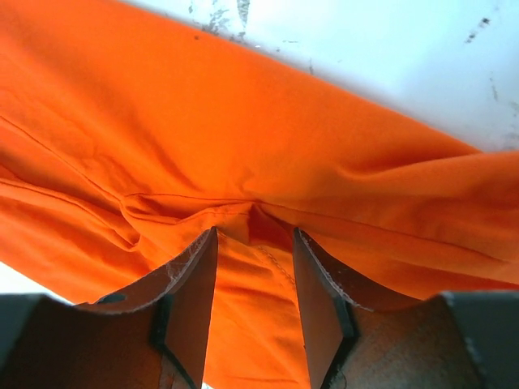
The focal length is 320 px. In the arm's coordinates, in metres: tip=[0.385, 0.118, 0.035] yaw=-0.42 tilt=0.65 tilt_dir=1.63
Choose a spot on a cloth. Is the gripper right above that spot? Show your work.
Cloth: pixel (150, 133)
Spot straight below the gripper: (259, 232)
Gap right in the image ≈ -0.058 m
Gap up in the image ≈ 0.046 m
Image right, in the arm's axes = (cos(yaw), sin(yaw)) = (cos(-0.42), sin(-0.42)) = (0.913, -0.408)
Image up, in the arm's axes = (-sin(yaw), cos(yaw)) = (0.408, 0.913)
Move = gap right · image right + gap up · image up = -0.058 · (0.913, -0.408) + 0.046 · (0.408, 0.913) = (-0.034, 0.066) m
New position = tip + move = (0.385, 0.118) + (-0.034, 0.066) = (0.351, 0.184) m
Distance to move = √((-0.034)² + 0.066²) = 0.074 m
Lined up (within 0.02 m)? 0.074 ≥ 0.02, so no
